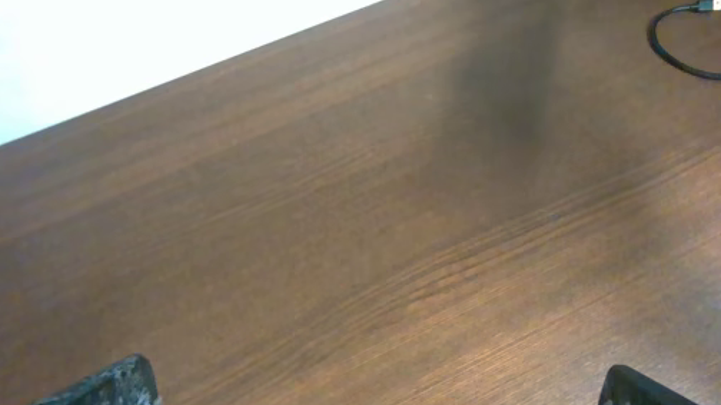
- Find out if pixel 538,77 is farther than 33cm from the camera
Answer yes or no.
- yes
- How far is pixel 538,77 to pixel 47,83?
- 57.9cm
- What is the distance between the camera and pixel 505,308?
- 41.4cm
